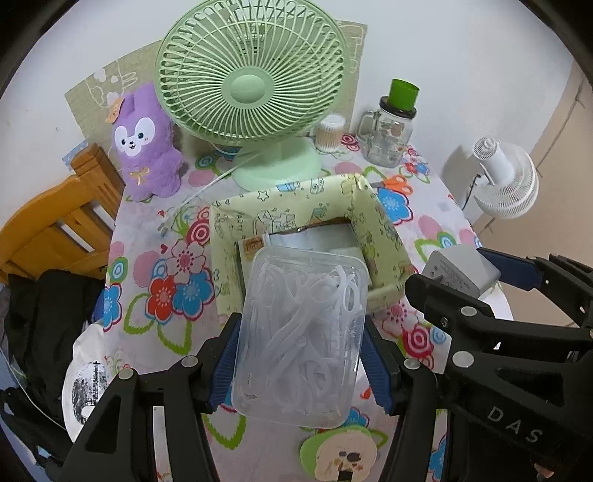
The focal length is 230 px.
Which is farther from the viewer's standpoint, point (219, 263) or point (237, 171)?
point (237, 171)

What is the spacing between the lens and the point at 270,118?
0.22 meters

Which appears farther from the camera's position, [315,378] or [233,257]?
[233,257]

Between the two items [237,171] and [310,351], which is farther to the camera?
[237,171]

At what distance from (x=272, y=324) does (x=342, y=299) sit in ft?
0.12

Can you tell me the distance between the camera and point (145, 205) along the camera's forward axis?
0.37 metres

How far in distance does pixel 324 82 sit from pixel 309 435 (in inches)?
15.79

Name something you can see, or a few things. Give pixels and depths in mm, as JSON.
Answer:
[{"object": "adapter", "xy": [460, 270], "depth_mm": 99}, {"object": "yellow patterned storage box", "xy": [237, 219], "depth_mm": 275}]

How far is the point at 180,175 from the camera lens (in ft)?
1.34

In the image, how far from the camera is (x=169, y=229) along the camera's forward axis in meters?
0.34

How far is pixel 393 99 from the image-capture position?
0.980 feet

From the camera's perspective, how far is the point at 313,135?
1.452ft

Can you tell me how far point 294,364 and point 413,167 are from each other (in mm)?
499

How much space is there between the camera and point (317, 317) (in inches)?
4.05

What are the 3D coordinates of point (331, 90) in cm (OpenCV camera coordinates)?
(3.7, -19.0, 20.4)

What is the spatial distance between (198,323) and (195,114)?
0.852 ft

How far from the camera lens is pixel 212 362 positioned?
0.07 m

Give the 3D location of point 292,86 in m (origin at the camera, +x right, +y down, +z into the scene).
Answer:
(-0.006, -0.171, 0.179)
